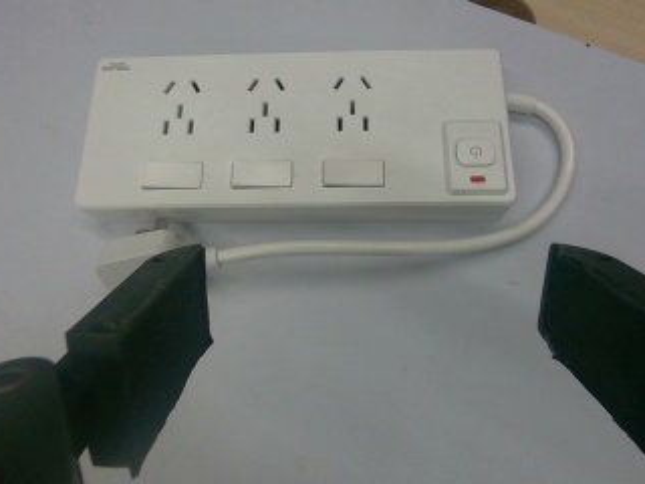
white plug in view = yes
